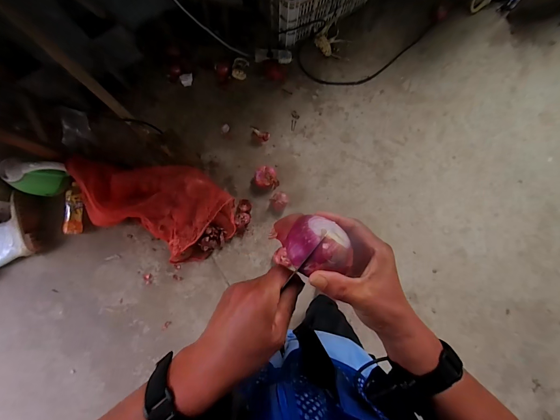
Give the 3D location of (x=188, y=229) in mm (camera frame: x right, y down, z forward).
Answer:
(-387, 82, 1203)

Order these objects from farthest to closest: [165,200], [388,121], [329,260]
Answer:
1. [388,121]
2. [165,200]
3. [329,260]

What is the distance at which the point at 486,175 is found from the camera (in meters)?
1.359

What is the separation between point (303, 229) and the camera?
0.947 feet

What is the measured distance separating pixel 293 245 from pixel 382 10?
1.595 meters

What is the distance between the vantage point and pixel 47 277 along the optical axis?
125.1cm

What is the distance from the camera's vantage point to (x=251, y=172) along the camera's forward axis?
4.255ft

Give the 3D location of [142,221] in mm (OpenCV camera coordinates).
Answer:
(-604, 49, 1247)

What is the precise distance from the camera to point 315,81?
4.390 ft

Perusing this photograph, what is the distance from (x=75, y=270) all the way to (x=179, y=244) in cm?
50.7

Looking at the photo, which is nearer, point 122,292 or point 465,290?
point 122,292

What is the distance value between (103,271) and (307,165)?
1.029 metres

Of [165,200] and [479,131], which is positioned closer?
[165,200]

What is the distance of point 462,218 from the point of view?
54.27 inches

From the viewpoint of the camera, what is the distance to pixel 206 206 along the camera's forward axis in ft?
3.938

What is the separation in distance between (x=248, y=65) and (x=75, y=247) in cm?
113.5

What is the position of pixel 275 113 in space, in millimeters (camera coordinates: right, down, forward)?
(-22, -459, 1339)

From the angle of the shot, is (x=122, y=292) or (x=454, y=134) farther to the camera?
(x=454, y=134)

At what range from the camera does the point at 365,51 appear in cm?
138.5

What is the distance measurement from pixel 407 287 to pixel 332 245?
129.5 cm

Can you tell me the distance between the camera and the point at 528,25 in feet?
4.451

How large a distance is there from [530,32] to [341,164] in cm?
114.2

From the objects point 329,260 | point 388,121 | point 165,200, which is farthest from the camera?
point 388,121
